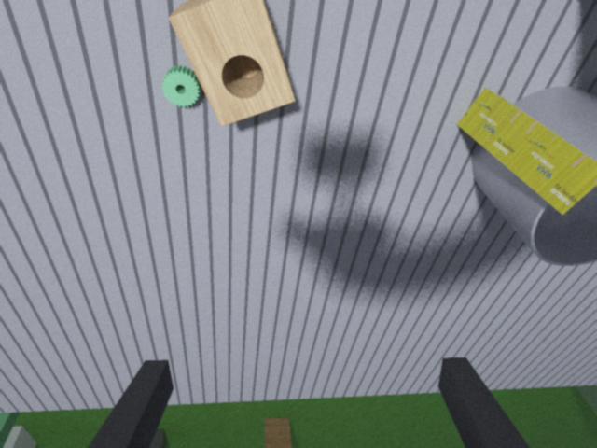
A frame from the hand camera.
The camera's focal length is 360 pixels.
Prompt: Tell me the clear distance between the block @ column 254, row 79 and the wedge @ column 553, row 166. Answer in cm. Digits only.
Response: 18.1

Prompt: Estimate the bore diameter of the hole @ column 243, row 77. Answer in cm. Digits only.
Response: 3.2

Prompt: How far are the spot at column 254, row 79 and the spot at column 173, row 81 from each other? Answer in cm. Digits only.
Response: 6.7

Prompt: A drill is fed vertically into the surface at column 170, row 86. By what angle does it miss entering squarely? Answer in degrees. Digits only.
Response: 1

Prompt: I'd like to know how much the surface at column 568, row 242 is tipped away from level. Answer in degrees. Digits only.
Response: 89

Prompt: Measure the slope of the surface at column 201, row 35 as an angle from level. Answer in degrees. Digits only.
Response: 0

